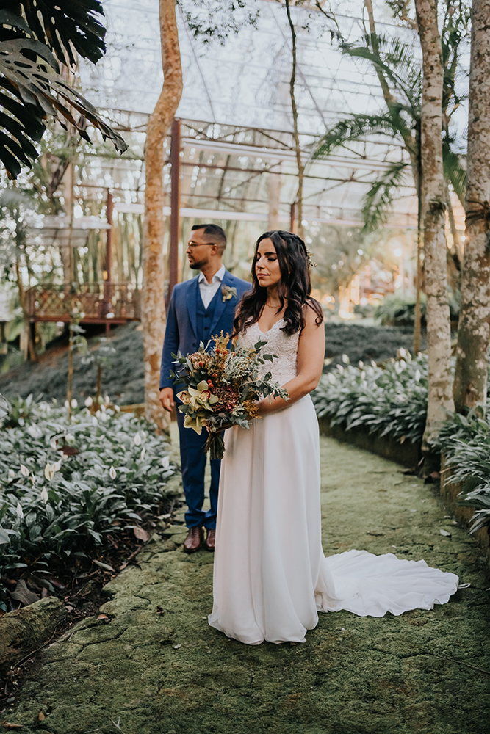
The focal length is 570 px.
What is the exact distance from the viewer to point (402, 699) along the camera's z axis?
230cm

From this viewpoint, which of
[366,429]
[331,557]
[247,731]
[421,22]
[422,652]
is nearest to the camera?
[247,731]

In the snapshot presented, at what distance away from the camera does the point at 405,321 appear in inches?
577

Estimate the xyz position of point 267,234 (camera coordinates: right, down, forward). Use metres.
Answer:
(0.11, -0.68, 2.93)

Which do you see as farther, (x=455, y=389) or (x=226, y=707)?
(x=455, y=389)

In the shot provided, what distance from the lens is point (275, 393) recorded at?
2609mm

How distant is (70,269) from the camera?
16.3 metres

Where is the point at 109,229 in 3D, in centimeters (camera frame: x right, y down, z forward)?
(-370, -375, 1545)

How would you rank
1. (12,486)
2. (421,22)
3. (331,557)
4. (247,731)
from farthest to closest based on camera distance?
(421,22)
(12,486)
(331,557)
(247,731)

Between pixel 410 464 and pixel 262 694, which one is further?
pixel 410 464

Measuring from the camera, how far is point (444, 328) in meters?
5.44

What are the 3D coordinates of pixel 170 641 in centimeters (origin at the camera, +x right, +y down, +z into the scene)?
(-37, 136, 280)

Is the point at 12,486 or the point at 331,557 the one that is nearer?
the point at 331,557

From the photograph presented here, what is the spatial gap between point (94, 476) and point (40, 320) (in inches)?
507

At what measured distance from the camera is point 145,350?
6.91 metres

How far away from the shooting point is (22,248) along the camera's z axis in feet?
52.1

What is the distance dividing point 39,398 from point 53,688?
10.6 meters

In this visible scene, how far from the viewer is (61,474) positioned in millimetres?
4527

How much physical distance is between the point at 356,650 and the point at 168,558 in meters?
1.57

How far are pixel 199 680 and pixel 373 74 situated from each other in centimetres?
1074

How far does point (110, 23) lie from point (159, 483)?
28.9 feet

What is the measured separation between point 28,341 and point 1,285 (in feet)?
6.58

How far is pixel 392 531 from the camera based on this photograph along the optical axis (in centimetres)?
422
